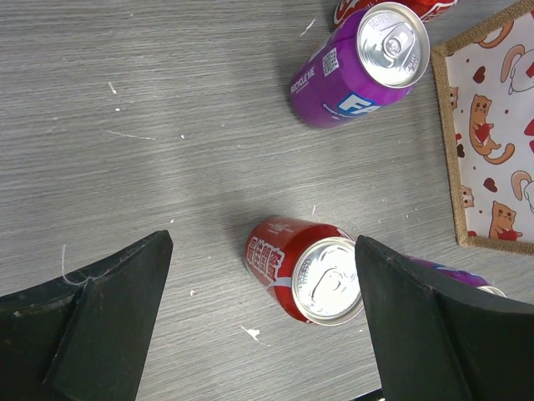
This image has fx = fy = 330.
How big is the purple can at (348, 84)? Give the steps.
Physical span ~ 11.5 cm
Edge pixels: (309, 124), (416, 16)
Span in pixels = sqrt((416 - 309)**2 + (124 - 16)**2) = 152 px
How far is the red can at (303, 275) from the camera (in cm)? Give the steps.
Physical span ~ 5.9 cm
Edge pixels: (298, 319), (311, 222)
Span in pixels = sqrt((311 - 298)**2 + (319 - 222)**2) = 98 px
Depth = focal length * physical span / span in pixels = 330 * 5.9 / 98 = 19.9 cm
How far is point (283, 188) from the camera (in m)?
0.305
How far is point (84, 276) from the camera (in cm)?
9.1
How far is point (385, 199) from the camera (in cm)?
33.5
